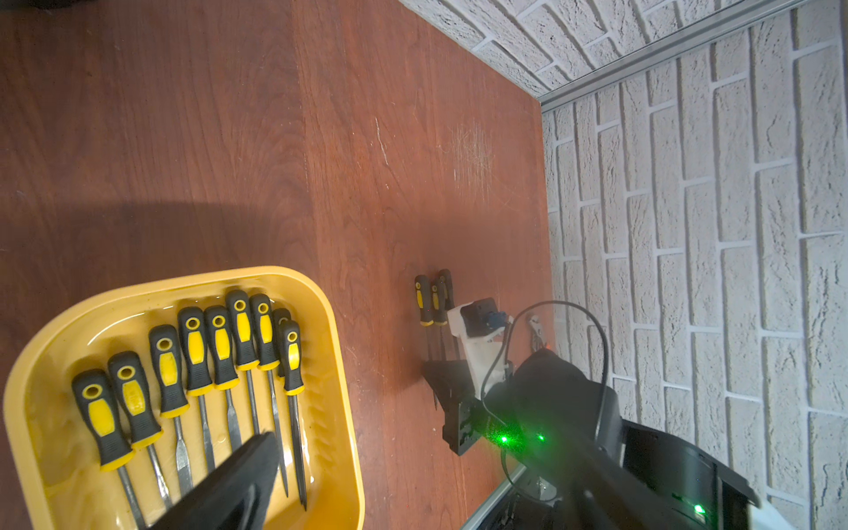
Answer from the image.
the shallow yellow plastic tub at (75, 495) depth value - 17.0 cm
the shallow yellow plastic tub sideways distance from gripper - 19.8 cm left
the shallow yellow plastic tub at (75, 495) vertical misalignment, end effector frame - 9.6 cm down
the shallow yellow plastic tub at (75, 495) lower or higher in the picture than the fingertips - lower
